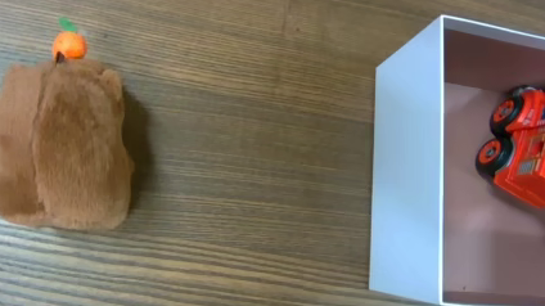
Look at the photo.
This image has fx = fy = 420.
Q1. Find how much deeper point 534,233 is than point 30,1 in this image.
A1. Close to 66 mm.

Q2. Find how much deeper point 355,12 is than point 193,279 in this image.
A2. Close to 83 mm.

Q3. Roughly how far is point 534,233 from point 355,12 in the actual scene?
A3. About 259 mm apart.

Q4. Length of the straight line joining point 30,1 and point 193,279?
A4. They're about 241 mm apart.

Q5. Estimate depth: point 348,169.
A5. 349 mm.

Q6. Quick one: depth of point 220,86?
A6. I'd estimate 337 mm.

